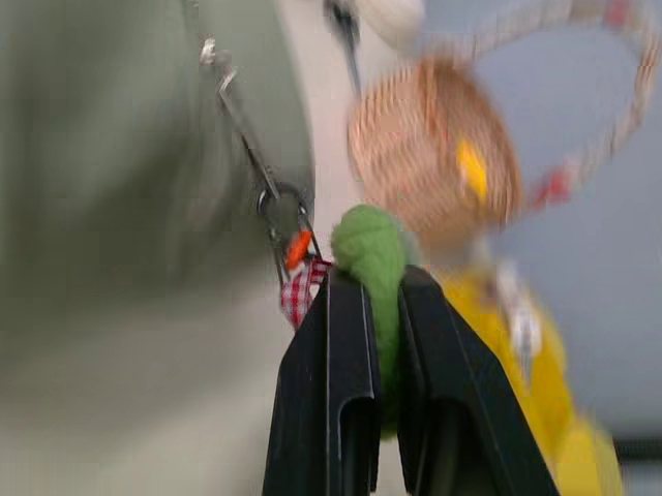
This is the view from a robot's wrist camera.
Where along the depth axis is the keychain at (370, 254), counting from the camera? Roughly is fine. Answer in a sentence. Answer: Its depth is about 81 mm.
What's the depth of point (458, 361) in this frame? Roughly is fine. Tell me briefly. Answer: Roughly 64 mm.
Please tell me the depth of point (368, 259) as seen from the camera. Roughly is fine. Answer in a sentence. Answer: It's roughly 81 mm from the lens.
